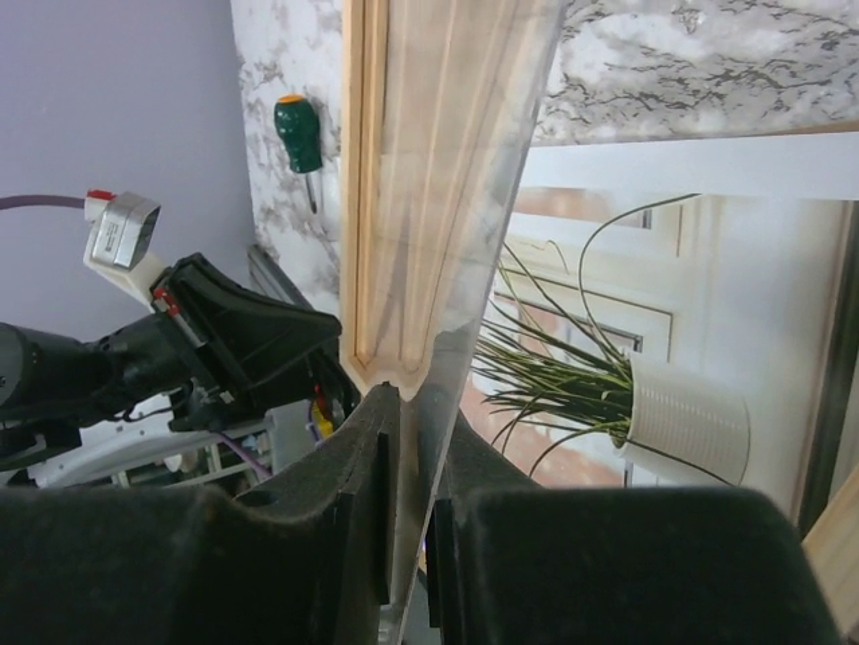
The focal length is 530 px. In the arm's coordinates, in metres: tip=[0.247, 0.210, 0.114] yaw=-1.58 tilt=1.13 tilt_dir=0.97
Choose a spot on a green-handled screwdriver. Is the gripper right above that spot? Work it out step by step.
Green-handled screwdriver: at (297, 121)
Going straight down, the gripper lands at: (641, 334)
Error right in the picture: about -0.329 m
Error up in the picture: about 0.083 m
Picture right, in the arm's axes = (cos(yaw), sin(yaw)) = (cos(-1.58), sin(-1.58)) = (-0.009, -1.000)
Picture up, in the arm's axes = (-sin(yaw), cos(yaw)) = (1.000, -0.009)
Move = error right * picture right + error up * picture up = -0.329 * (-0.009, -1.000) + 0.083 * (1.000, -0.009) = (0.086, 0.328) m
New position = tip + move = (0.247, 0.210) + (0.086, 0.328) = (0.333, 0.538) m
Length of the move = sqrt(0.086^2 + 0.328^2) = 0.339 m
Lined up (within 0.02 m)? 0.339 >= 0.02, so no
